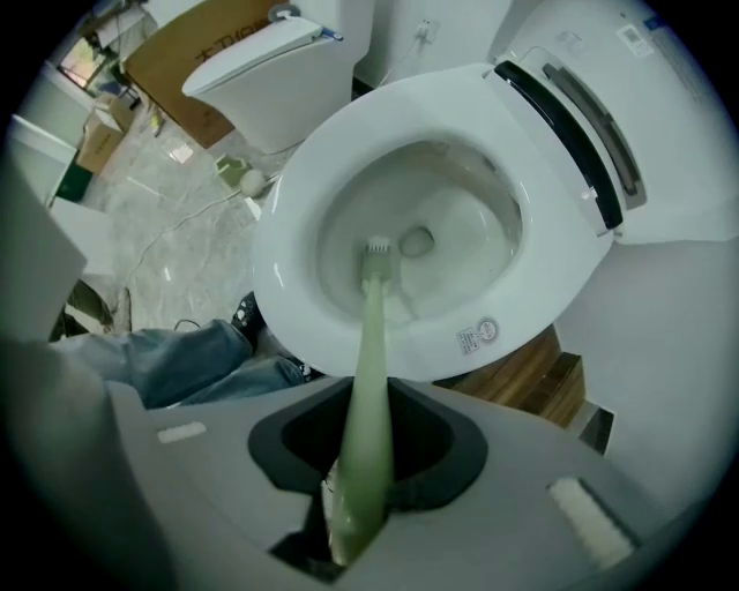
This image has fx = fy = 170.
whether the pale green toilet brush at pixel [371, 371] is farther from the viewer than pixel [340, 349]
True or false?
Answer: false
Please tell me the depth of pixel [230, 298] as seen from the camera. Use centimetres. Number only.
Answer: 55.7
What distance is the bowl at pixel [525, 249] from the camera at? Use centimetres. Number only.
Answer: 17.5
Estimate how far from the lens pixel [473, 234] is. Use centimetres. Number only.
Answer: 34.0
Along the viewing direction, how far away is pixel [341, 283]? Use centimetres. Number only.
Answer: 30.9
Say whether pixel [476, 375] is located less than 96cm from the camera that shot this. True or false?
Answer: true
